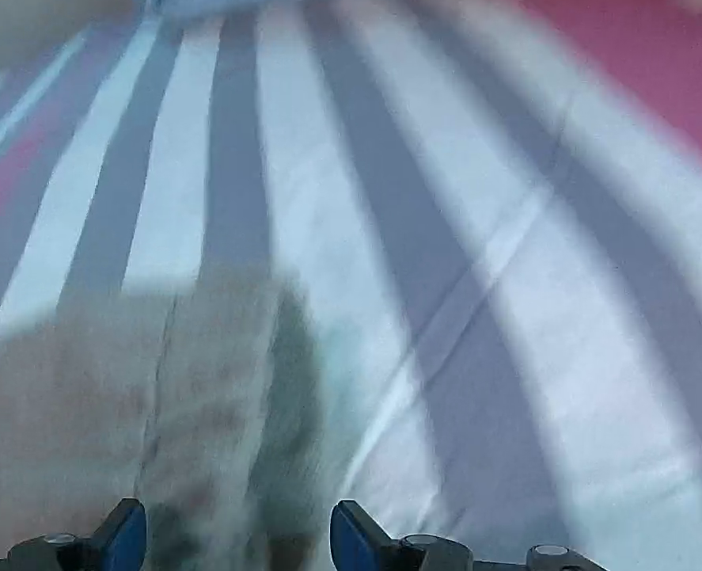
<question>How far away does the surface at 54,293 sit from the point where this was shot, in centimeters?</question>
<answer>about 36.8 centimeters</answer>
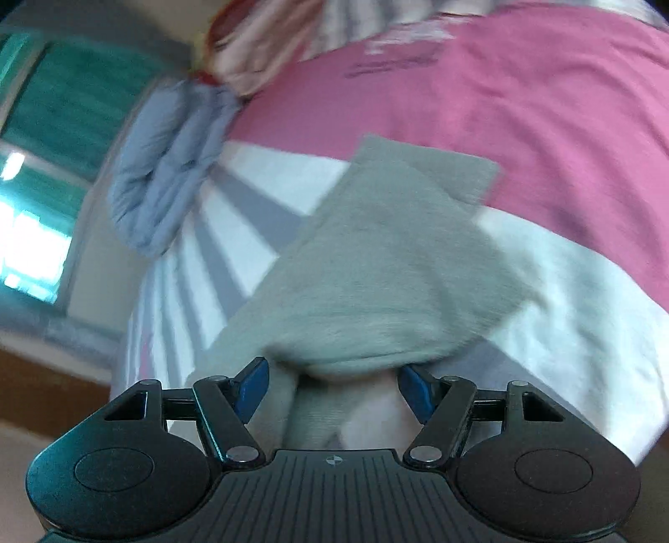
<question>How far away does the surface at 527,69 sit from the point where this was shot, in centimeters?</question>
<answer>about 15.0 centimeters</answer>
